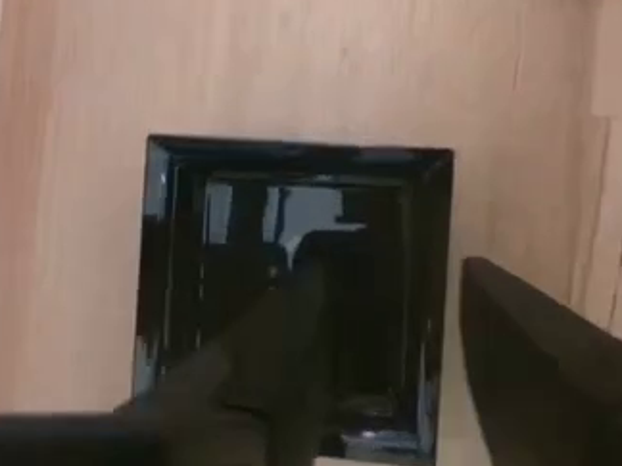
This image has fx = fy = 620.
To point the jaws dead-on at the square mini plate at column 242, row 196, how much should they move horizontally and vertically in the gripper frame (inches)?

left by 1.1 in; up by 0.5 in

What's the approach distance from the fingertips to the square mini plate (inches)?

0.3 in

